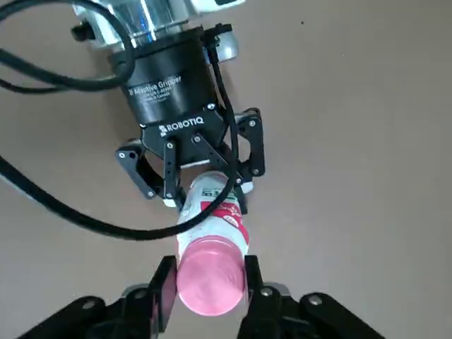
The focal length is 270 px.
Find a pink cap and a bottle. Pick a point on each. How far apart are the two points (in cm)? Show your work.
Pink cap: at (210, 272), depth ≈ 13.6 cm
Bottle: at (212, 247), depth ≈ 14.1 cm
Gap across the image ≈ 1.1 cm
Depth gap = 14.1 − 13.6 = 0.5 cm
Total distance = √(gap across the image² + depth gap²) = √(1.1² + 0.5²) = 1.2 cm
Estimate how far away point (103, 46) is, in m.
0.156
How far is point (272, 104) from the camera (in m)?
0.354
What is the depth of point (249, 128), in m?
0.208
